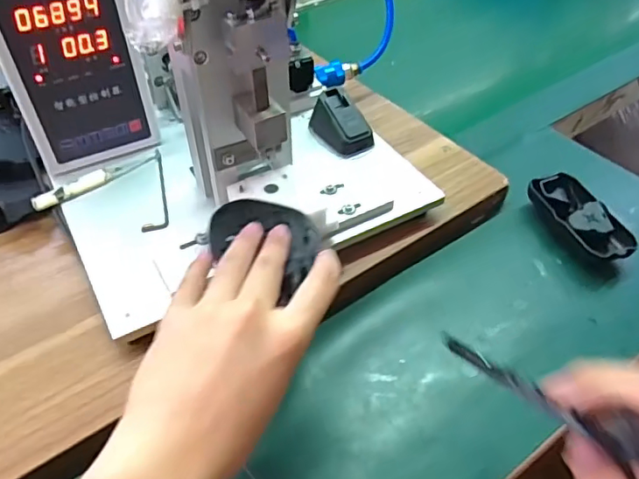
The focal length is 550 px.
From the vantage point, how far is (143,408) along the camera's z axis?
0.872 ft

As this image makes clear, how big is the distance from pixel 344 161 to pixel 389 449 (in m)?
0.265

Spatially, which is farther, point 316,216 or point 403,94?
point 403,94

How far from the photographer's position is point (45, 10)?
0.429 meters

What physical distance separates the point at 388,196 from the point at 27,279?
31.5 centimetres

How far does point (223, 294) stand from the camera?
0.299 m

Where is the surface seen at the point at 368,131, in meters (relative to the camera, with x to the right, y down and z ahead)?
(0.047, -0.105, 0.533)

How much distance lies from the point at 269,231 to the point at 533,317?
0.248 metres

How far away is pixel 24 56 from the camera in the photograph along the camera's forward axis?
440 millimetres

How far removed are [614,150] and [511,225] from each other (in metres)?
0.902

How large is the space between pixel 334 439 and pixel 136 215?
0.249 metres

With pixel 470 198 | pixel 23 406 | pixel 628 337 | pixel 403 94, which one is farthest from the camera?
pixel 403 94

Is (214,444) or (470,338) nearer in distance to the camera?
(214,444)

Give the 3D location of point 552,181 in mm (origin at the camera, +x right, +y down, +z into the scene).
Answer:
(231, -58, 545)

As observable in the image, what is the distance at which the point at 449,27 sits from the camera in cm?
123.9

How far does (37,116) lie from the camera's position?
1.555 ft

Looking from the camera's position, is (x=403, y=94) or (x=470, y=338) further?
(x=403, y=94)

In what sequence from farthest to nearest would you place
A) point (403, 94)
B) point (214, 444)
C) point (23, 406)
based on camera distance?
1. point (403, 94)
2. point (23, 406)
3. point (214, 444)

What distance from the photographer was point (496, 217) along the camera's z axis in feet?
1.819

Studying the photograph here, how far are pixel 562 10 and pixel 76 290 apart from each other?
3.895ft

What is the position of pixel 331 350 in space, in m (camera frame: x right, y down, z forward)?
(0.009, 0.089, 0.439)

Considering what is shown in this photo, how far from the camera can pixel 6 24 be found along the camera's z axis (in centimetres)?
42.0

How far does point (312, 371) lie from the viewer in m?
0.429
